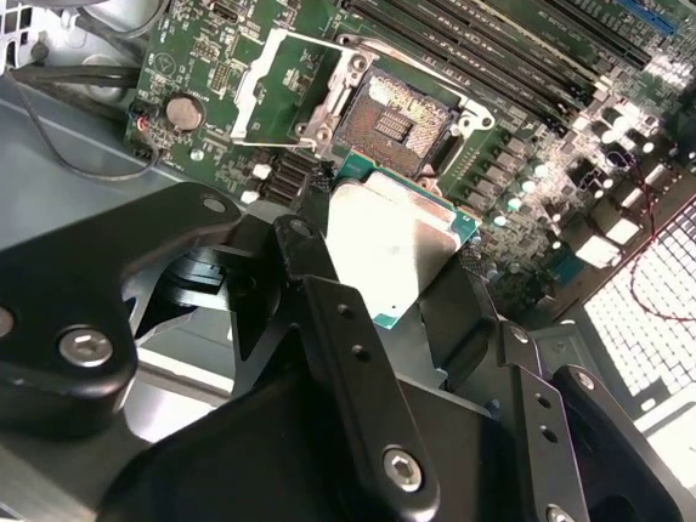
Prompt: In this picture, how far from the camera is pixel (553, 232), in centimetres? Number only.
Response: 32.4

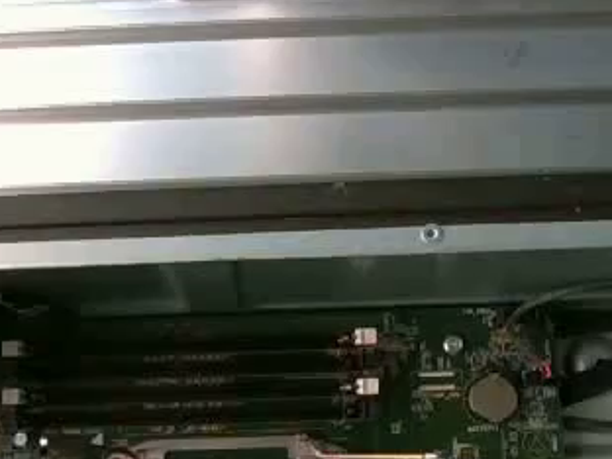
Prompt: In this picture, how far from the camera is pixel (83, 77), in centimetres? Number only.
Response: 37.9

